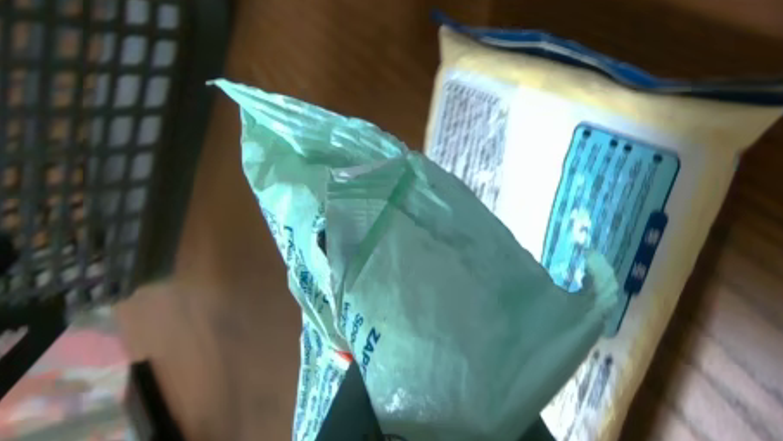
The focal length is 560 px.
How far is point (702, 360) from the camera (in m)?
0.182
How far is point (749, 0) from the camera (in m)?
0.172
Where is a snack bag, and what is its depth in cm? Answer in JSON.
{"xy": [593, 149], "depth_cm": 17.2}
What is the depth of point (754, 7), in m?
0.171
